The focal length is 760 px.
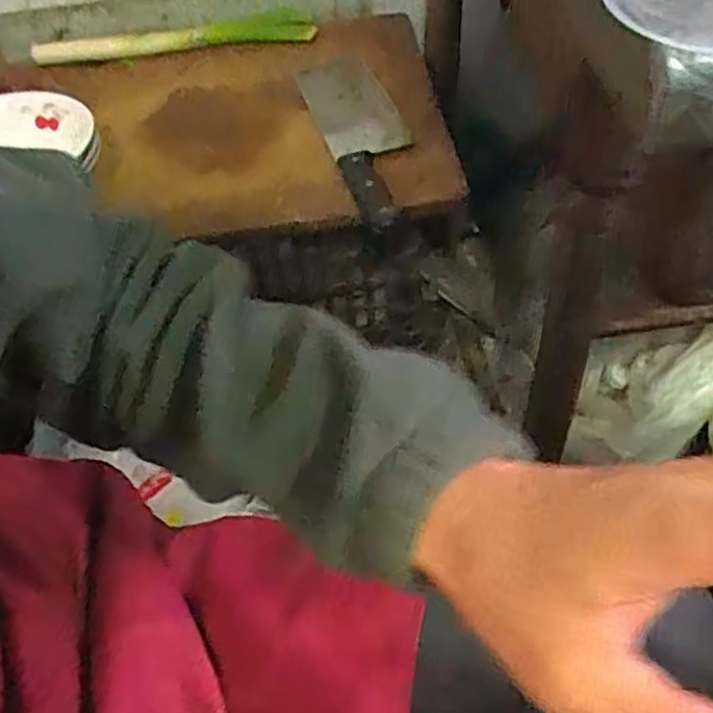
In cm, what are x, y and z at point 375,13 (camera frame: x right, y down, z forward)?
(2.0, -37.7, 82.6)

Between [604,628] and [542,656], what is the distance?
0.02 m

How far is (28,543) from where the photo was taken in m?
0.45

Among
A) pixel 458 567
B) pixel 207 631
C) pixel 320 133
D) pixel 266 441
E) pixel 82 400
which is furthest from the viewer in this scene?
pixel 320 133

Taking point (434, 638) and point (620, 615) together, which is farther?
point (434, 638)

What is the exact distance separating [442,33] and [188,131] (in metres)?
0.32

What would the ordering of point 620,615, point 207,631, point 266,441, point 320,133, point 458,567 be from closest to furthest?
1. point 620,615
2. point 458,567
3. point 266,441
4. point 207,631
5. point 320,133

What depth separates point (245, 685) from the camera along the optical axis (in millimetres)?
441

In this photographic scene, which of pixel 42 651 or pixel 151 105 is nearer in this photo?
pixel 42 651

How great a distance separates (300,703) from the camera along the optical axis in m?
0.43

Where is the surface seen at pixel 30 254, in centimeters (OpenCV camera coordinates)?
(-13.9, -4.4, 32.9)

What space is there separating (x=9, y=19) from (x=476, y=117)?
1.770ft

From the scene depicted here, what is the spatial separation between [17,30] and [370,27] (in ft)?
1.27

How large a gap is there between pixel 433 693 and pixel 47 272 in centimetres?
29.0

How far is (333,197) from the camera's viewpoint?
0.67m

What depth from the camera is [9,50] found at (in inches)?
33.39

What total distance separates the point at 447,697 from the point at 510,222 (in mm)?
681

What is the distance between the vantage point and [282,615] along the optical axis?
438 mm

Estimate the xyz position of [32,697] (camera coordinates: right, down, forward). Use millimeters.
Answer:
(-162, 171, 392)

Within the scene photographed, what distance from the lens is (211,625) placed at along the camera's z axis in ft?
1.48

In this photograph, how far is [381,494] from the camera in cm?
27.6

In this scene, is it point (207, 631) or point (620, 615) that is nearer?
point (620, 615)

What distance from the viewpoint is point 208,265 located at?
15.21 inches
